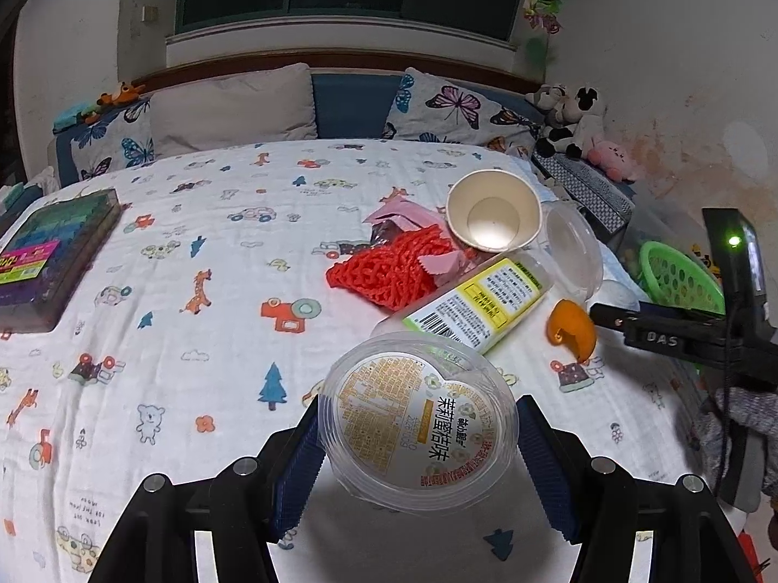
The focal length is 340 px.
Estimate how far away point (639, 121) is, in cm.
92.9
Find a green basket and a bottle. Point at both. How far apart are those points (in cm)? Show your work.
Green basket: pixel (672, 277), depth: about 43.1 cm
Bottle: pixel (475, 310), depth: about 18.3 cm
Gap in the image plane: about 38.1 cm
Depth gap = 43.1 - 18.3 = 24.8 cm
Straight-line distance = sqrt(gap in the image plane^2 + depth gap^2) = sqrt(38.1^2 + 24.8^2) = 45.5 cm
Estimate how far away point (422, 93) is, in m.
0.997
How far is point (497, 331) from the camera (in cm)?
18.3
